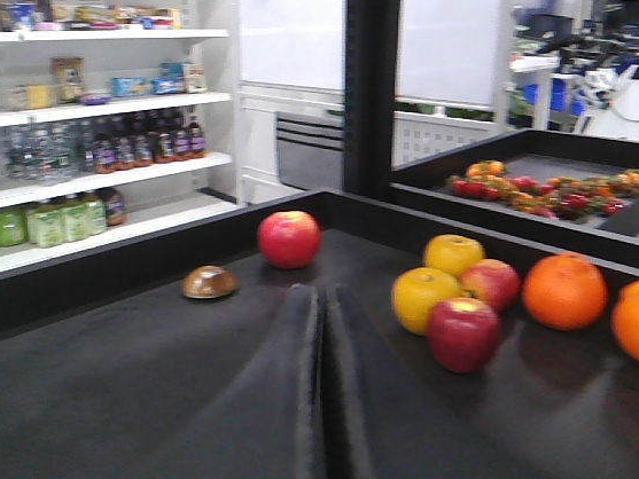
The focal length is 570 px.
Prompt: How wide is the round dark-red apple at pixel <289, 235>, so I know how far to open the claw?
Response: around 93 mm

